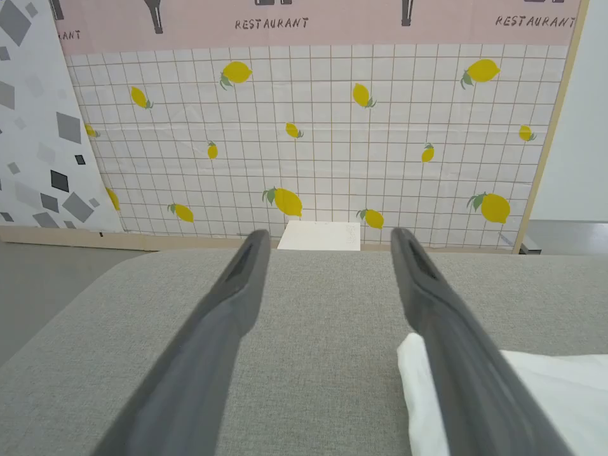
Question: the camera and pixel [587, 287] more than 600 millimetres apart? Reply YES or NO.
Answer: NO.

Question: camera to pixel [13, 133] distance pls
Measure in mm. A rough figure will do.
Answer: 955 millimetres.

Question: Ranking pixel [389, 143] and pixel [591, 331] by distance from the camera, which comes out farther?
Answer: Pixel [389, 143].

Question: How much distance separates the camera from pixel [208, 36]? Measure in mm. A rough figure will do.
Answer: 747 millimetres.

Question: What's the range from the camera to pixel [384, 186]? Measure in mm. A rough figure will do.
Answer: 875 millimetres.

Question: What's the camera's distance to pixel [367, 387]? Measure in mm. A rough figure will do.
Answer: 239 millimetres.

